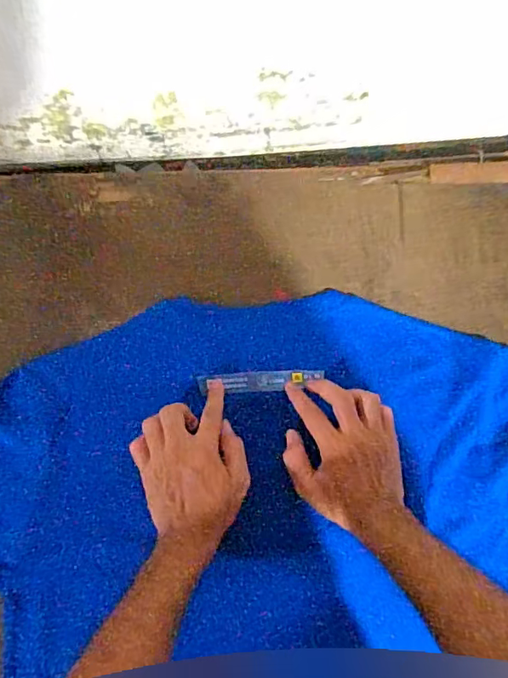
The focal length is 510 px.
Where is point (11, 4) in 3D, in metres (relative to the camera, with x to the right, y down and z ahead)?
(-0.190, -0.260, 0.404)

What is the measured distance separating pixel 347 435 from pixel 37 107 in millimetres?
454

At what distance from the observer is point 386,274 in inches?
22.65

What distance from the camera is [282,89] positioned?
538 mm

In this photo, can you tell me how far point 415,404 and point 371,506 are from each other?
135 mm

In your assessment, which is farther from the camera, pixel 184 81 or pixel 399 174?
pixel 399 174

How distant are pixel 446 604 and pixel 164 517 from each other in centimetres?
25.2

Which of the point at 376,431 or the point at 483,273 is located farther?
the point at 483,273

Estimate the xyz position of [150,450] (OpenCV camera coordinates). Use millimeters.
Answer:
(-101, 109, 486)

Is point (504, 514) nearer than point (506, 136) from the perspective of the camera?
Yes

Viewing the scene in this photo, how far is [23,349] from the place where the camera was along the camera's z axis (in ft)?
1.75

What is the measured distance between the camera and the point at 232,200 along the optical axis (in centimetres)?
58.2

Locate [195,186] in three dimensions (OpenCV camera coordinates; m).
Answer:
(-0.067, -0.171, 0.583)

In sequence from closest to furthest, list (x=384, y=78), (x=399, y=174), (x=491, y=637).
(x=491, y=637)
(x=384, y=78)
(x=399, y=174)

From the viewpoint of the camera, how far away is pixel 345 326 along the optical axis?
1.848 feet

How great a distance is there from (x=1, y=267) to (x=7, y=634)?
37.4cm

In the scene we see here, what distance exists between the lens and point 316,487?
48.9 cm

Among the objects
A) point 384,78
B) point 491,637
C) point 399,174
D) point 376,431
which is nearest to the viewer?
point 491,637

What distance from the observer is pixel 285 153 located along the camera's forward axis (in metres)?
0.65

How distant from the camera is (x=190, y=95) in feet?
1.76

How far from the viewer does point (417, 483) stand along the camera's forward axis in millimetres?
525

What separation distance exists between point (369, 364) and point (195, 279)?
0.698 ft

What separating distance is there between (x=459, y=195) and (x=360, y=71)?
0.591 feet
